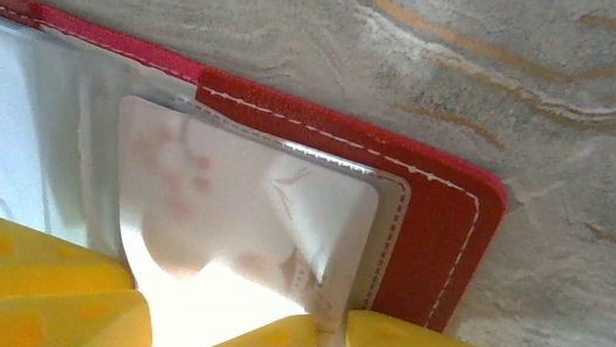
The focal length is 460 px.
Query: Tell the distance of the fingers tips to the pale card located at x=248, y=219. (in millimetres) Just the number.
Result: 30
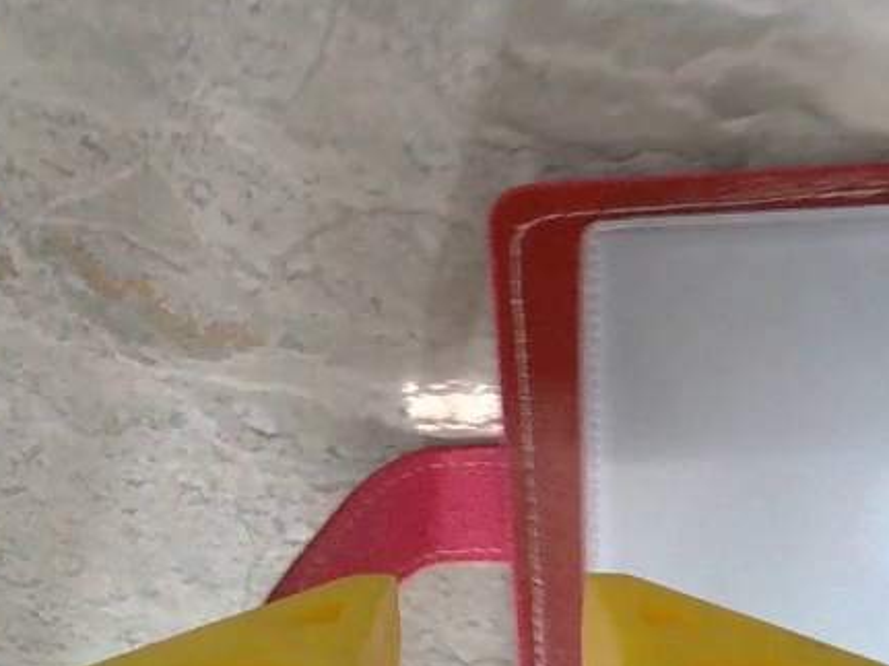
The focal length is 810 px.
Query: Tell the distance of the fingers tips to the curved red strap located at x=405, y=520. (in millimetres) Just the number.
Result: 36
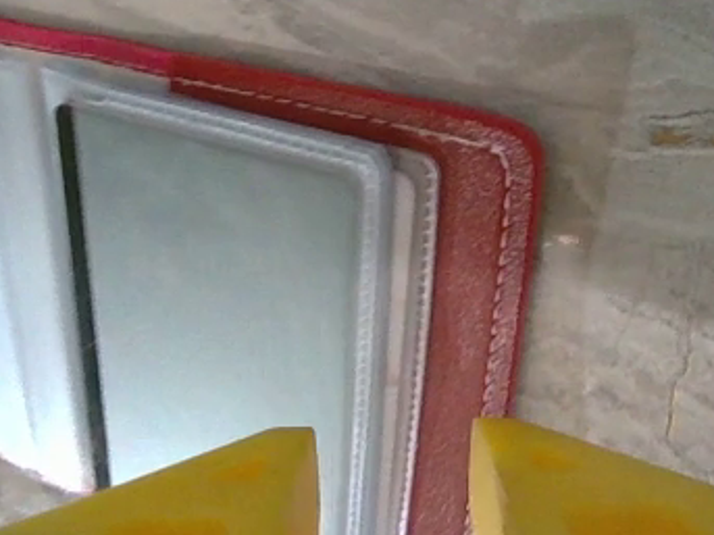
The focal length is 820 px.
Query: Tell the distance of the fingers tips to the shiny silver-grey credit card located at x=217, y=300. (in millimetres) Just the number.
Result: 46
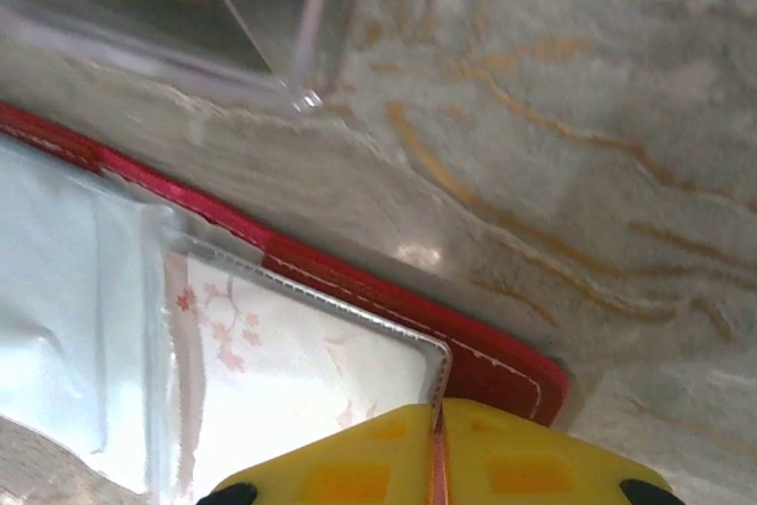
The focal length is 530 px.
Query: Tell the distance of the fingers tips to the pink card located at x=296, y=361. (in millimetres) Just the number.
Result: 31
